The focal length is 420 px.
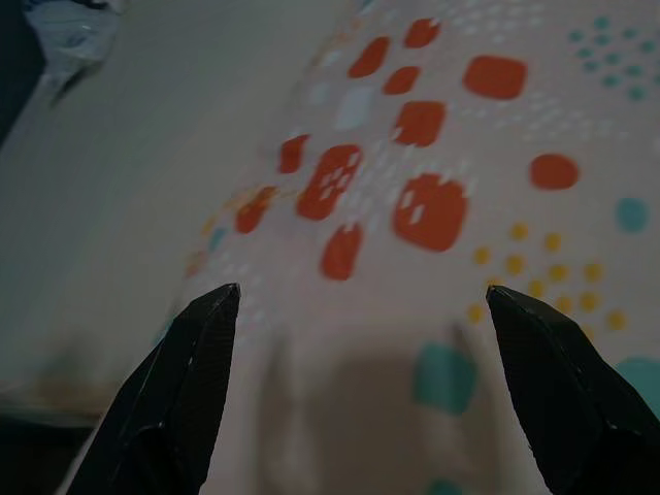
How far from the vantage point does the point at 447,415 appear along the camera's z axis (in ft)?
0.546

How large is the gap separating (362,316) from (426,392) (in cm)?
4.2

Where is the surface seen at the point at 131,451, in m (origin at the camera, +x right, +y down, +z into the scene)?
(-0.030, 0.031, 0.062)

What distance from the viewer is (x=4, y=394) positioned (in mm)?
477

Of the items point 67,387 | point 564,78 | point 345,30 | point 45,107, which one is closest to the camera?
point 564,78

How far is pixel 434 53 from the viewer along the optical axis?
0.236 m

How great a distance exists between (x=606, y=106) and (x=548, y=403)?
6.59 inches

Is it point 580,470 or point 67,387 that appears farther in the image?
point 67,387

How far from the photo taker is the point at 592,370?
0.074 m

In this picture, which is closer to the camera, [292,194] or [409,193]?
[409,193]

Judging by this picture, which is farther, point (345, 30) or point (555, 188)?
point (345, 30)

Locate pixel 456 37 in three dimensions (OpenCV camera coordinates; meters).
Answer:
(0.070, -0.117, 0.236)

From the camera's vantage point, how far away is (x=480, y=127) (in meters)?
0.200

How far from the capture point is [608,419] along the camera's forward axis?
0.065 m

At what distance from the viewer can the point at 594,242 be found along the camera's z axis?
0.557 ft

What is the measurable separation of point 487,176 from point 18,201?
793mm

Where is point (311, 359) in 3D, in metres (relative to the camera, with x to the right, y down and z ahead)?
(-0.009, 0.053, 0.193)

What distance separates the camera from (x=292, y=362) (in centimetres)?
19.7

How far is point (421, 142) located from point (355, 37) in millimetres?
132

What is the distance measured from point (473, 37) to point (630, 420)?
22.1cm

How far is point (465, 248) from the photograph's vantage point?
18.1 centimetres

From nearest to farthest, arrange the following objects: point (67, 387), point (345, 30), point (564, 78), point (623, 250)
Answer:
point (623, 250)
point (564, 78)
point (345, 30)
point (67, 387)

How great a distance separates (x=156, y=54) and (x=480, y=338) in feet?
2.546
